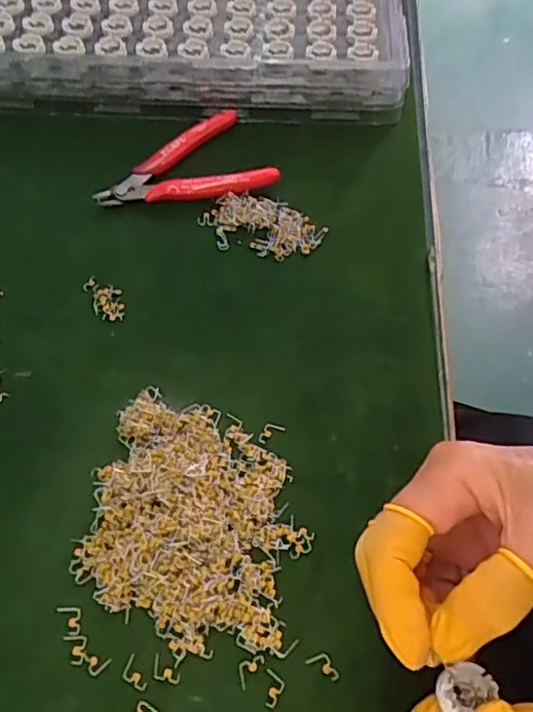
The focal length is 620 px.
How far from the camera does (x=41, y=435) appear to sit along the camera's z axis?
33.9 cm

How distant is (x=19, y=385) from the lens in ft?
1.163

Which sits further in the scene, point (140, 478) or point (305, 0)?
point (305, 0)

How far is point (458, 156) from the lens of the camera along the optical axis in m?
1.447

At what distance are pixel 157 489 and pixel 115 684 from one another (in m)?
0.088

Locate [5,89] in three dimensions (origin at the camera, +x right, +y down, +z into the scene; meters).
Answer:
(-0.200, -0.203, 0.466)

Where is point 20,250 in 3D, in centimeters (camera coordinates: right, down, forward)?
(-16.4, -7.0, 40.6)

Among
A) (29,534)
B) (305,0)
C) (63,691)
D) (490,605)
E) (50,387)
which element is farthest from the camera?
(305,0)

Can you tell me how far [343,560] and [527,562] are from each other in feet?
0.341

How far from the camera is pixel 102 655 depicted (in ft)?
0.924

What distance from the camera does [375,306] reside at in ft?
1.251

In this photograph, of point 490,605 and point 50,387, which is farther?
point 50,387

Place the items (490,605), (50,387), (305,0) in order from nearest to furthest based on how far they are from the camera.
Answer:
(490,605) < (50,387) < (305,0)

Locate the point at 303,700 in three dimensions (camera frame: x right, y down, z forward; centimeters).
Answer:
(1.6, 15.3, 27.4)

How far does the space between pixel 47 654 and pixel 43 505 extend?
0.071 m

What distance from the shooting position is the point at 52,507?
0.317m

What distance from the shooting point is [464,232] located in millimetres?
1358

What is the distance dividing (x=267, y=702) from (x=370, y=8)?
0.480 meters

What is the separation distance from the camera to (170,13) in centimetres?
48.5

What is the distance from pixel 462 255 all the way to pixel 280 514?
113.7 cm

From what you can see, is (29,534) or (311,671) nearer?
(311,671)

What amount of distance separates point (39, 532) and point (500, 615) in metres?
0.218

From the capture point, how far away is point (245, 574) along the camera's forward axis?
29.9cm
